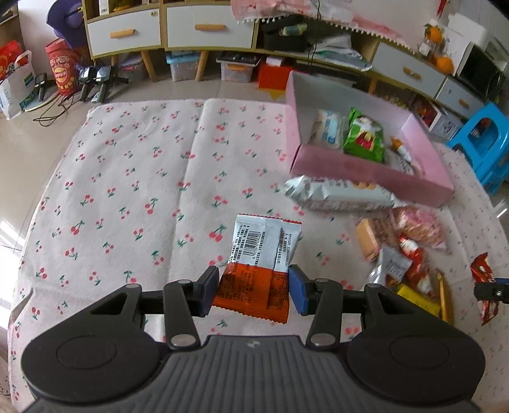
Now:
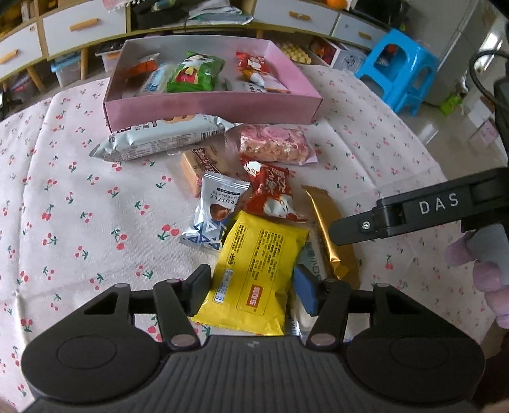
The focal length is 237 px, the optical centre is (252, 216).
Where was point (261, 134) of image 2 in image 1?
[416, 216]
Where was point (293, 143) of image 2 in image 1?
[435, 230]
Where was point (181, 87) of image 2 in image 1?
[357, 149]
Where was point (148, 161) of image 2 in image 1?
[328, 215]
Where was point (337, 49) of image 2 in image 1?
[438, 113]
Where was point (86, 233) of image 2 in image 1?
hidden
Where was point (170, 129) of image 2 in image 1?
[357, 193]
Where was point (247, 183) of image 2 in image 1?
[410, 261]
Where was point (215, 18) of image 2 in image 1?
[338, 58]
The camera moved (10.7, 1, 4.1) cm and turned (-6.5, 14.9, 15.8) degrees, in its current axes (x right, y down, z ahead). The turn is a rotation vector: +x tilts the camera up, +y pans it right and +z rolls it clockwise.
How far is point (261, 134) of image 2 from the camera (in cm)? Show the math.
Match in image 1: (416, 216)
Lens distortion: too large to triangulate
Depth by eye ≈ 22.5 cm
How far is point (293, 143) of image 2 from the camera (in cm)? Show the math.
Match in image 1: (435, 230)
Lens distortion: too large to triangulate
Depth by eye ≈ 22.5 cm
